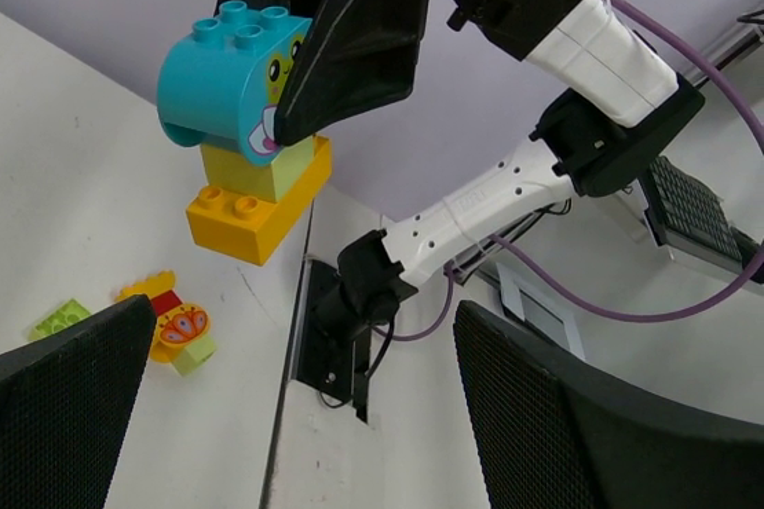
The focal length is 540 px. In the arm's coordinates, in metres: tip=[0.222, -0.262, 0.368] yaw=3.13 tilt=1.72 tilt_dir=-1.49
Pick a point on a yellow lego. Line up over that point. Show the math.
Yellow lego: pixel (270, 182)
Where the gripper would land: below the image
Gap right in the image ~ -0.011 m
Gap up in the image ~ 0.065 m
Image right, in the arm's axes = (cos(yaw), sin(yaw)) = (cos(3.13), sin(3.13)) = (-1.000, 0.012)
Image up, in the arm's axes = (-sin(yaw), cos(yaw)) = (-0.012, -1.000)
Move = gap right * image right + gap up * image up = -0.011 * (-1.000, 0.012) + 0.065 * (-0.012, -1.000) = (0.010, -0.065) m
Goal = tip + move = (0.222, -0.262) + (0.010, -0.065) = (0.232, -0.327) m
Length of the move = sqrt(0.010**2 + (-0.065)**2) = 0.066 m
Lined up already (within 0.02 m)? 0.066 >= 0.02, so no
